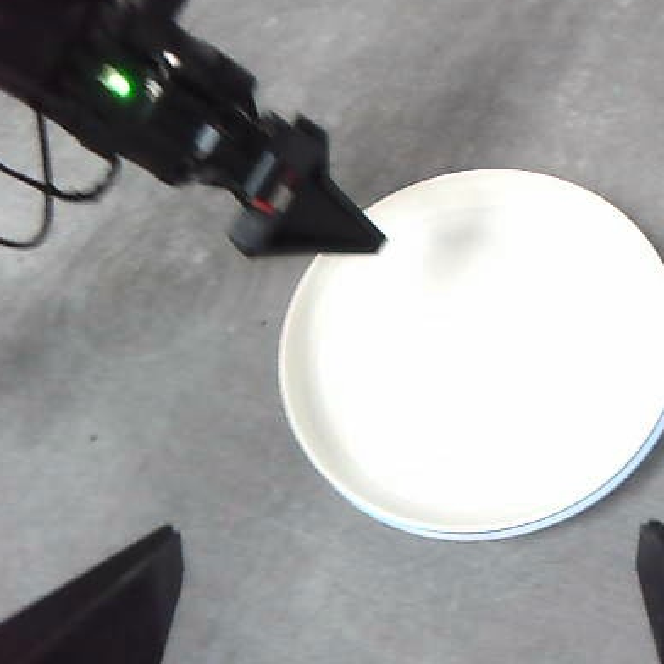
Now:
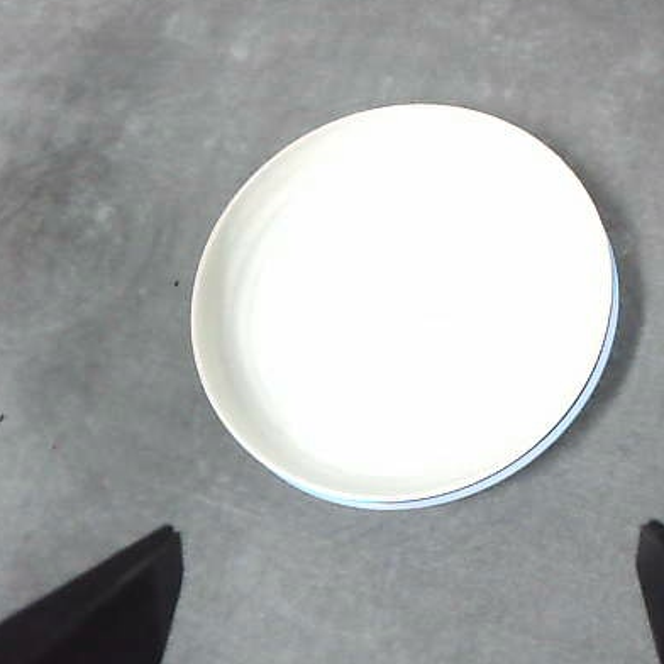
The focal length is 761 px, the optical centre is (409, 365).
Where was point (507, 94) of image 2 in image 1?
[580, 163]
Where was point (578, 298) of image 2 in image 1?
[644, 353]
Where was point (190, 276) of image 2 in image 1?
[278, 317]
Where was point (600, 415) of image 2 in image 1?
[662, 465]
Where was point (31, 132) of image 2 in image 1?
[138, 183]
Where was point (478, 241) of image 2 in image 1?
[548, 296]
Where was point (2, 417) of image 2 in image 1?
[93, 438]
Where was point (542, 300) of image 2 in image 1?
[609, 353]
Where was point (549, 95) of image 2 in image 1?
[620, 167]
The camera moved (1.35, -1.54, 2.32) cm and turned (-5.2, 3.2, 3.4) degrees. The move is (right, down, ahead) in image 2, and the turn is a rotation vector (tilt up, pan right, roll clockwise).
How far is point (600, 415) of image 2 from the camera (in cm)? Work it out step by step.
In image 1: (662, 465)
Lens distortion: small
Without the rotation = (662, 465) rotated by (5.2, -3.2, -3.4) degrees = (617, 381)
Disparity in y = 381 - 415 = -34 px
Pixels from centre = 381 - 365 = 16 px
Depth = (focal length * move down - pixels from centre * move ahead) / disparity = (761 * (-1.54) - 16 * 2.32) / (-34) = (-1171.94 - 37.12) / (-34) = -1209.06 / (-34) = 35.6 cm
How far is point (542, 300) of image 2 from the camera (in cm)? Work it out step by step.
In image 1: (609, 353)
Lens distortion: small
Without the rotation = (609, 353) rotated by (5.2, -3.2, -3.4) degrees = (562, 274)
Disparity in y = 274 - 300 = -26 px
Pixels from centre = 274 - 365 = -91 px
Depth = (focal length * move down - pixels from centre * move ahead) / disparity = (761 * (-1.54) - (-91) * 2.32) / (-26) = (-1171.94 - (-211.12)) / (-26) = -960.82 / (-26) = 37.0 cm
